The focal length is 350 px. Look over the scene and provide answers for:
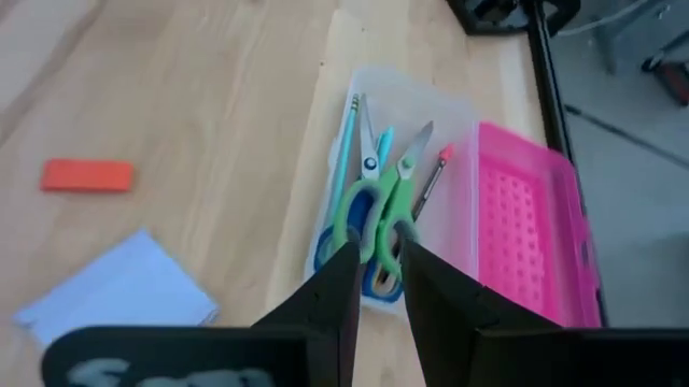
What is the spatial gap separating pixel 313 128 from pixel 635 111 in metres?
2.971

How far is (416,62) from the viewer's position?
0.406 metres

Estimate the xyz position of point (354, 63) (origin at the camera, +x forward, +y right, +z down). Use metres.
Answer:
(0.368, 0.009, -0.139)

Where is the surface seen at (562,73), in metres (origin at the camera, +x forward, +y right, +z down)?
(2.244, 1.408, -0.794)

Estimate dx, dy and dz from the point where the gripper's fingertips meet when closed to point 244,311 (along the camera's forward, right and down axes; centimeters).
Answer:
(12.5, -7.9, 6.0)

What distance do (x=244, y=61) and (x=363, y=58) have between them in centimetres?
12.8

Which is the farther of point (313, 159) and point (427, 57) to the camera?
point (427, 57)

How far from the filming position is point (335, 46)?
0.368 metres

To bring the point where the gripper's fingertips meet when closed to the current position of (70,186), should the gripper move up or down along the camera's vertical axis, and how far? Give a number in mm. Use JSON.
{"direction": "up", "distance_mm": 24}

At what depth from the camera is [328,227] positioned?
0.246 metres

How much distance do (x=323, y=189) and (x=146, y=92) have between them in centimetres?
15.8

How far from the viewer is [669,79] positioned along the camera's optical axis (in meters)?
2.735

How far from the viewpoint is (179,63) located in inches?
11.47

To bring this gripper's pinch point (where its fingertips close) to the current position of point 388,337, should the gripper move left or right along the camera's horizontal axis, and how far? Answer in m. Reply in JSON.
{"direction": "right", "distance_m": 0.021}

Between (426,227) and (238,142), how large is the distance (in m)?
0.177

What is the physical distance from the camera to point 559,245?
0.356m

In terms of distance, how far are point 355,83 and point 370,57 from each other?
0.272 ft

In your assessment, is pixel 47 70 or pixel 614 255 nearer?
pixel 47 70

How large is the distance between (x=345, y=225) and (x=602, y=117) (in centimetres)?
260.4

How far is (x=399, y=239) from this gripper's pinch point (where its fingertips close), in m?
0.156

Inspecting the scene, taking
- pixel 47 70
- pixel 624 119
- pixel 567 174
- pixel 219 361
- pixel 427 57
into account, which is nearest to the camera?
pixel 219 361

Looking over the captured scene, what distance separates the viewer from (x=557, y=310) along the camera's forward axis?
1.070 ft

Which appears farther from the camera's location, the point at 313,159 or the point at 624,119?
the point at 624,119

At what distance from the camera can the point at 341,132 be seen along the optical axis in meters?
0.304

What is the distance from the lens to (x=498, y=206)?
35.4cm

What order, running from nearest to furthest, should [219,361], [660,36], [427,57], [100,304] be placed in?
[219,361] < [100,304] < [427,57] < [660,36]

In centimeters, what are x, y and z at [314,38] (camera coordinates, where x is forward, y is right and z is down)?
(36.1, -3.2, -16.4)
